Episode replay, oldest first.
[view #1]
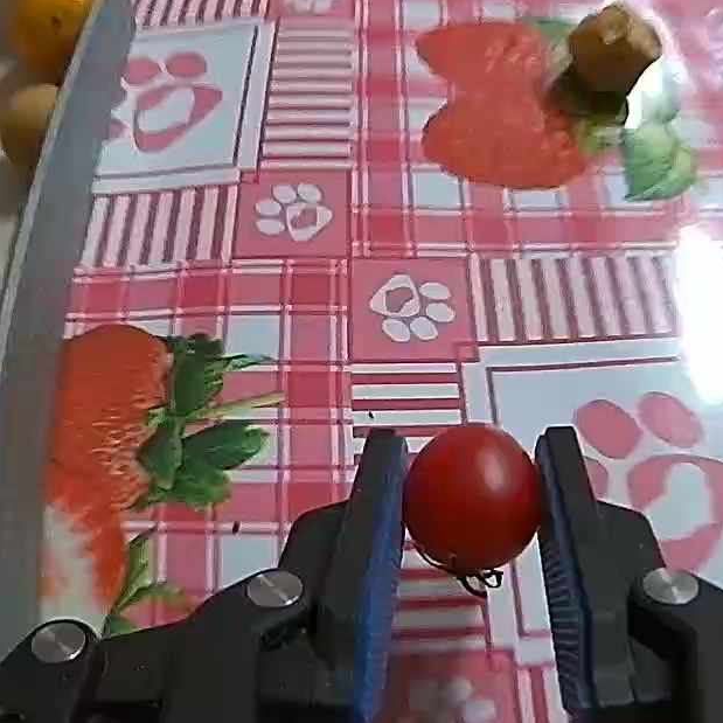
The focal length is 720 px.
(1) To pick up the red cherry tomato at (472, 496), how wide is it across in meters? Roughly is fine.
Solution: Approx. 0.02 meters
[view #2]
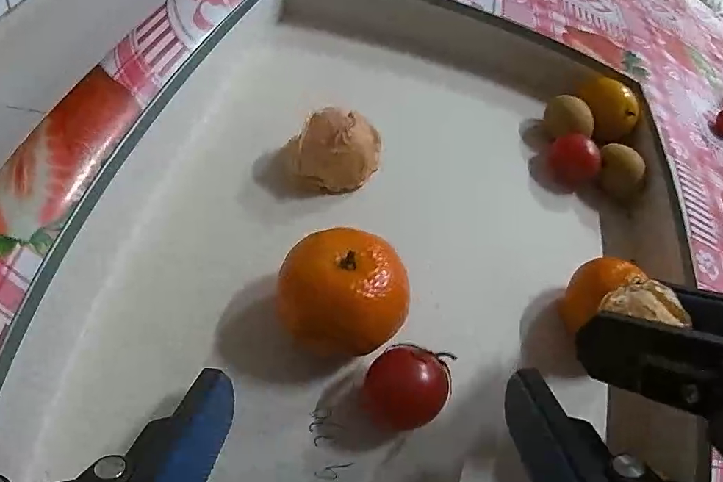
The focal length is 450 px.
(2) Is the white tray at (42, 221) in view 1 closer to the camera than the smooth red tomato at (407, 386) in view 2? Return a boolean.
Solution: False
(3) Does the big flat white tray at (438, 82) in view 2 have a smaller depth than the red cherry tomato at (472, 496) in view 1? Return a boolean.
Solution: False
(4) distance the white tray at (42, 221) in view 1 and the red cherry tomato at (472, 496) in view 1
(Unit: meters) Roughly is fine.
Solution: Approx. 0.11 meters
